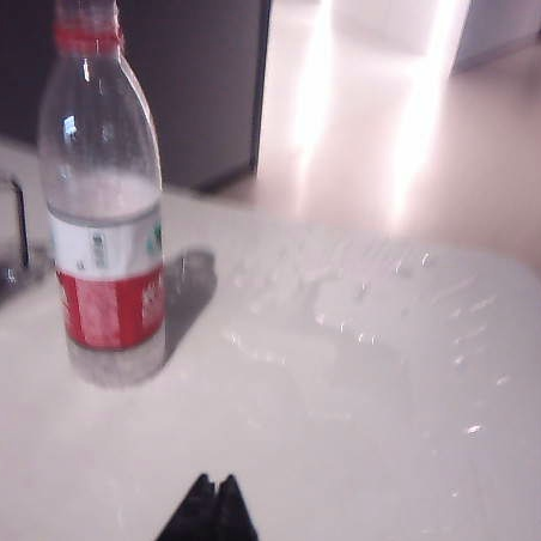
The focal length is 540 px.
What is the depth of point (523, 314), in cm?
49.6
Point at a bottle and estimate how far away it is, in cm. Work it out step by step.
Location: (105, 239)
Endpoints: (44, 196), (160, 185)
Size in the image = sqrt((160 - 44)**2 + (196 - 185)**2) = 117 px
True size ~ 6.1 cm
Distance = focal length * true size / size in the image = 540 * 6.1 / 117 = 28.2 cm
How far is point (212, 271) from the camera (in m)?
0.50
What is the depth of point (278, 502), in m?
0.31
